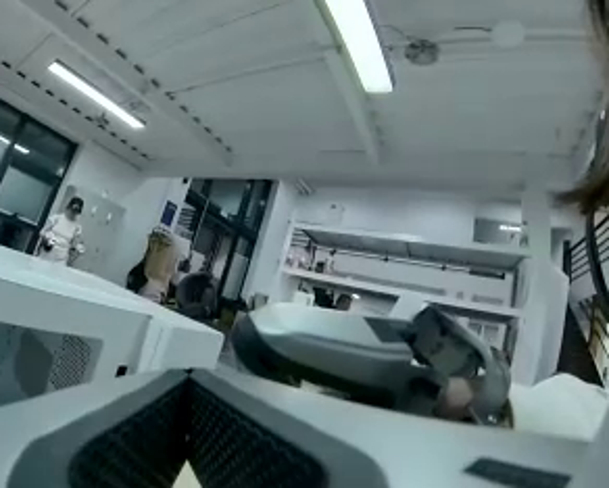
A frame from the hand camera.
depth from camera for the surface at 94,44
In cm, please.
Its depth is about 180.0 centimetres.
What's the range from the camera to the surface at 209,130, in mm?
3167 millimetres from the camera.
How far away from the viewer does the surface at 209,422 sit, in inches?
I'd say 3.5 inches.
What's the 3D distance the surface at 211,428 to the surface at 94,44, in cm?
I'd say 281.5 centimetres.
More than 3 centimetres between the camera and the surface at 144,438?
Yes
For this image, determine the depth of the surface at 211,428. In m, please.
Maybe 0.089 metres.
